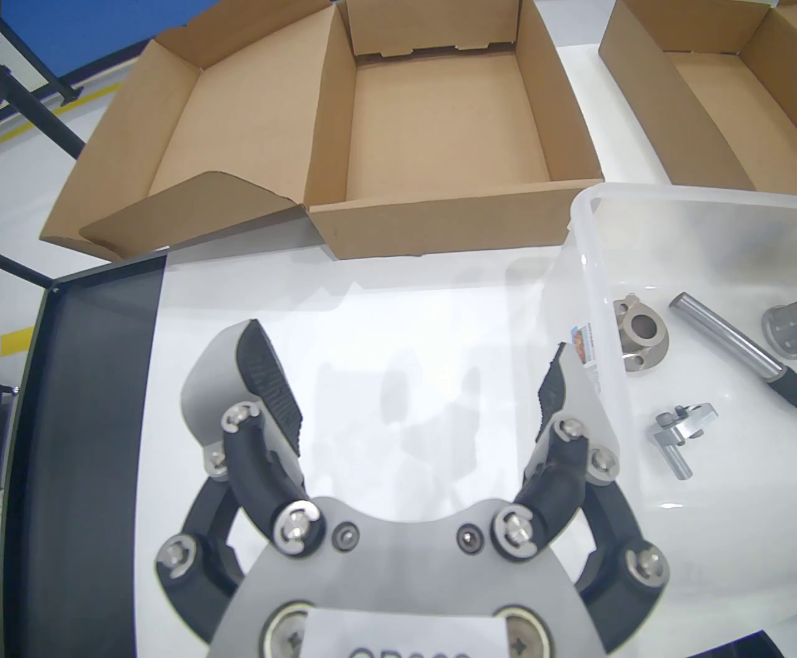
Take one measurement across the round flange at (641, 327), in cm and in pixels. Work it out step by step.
Actual size ≈ 5.5 cm
Edge pixels: (636, 296), (649, 369)
Size in the image = √((649 - 636)² + (369 - 296)²) = 74 px
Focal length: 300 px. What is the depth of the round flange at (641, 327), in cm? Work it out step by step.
Distance = focal length × actual size / size in the image = 300 × 5.5 / 74 = 22.3 cm
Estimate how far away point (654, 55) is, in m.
0.242
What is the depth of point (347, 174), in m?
0.295
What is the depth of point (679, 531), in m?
0.178
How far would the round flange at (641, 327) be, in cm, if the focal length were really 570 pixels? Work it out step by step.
Distance = focal length × actual size / size in the image = 570 × 5.5 / 74 = 42.4 cm
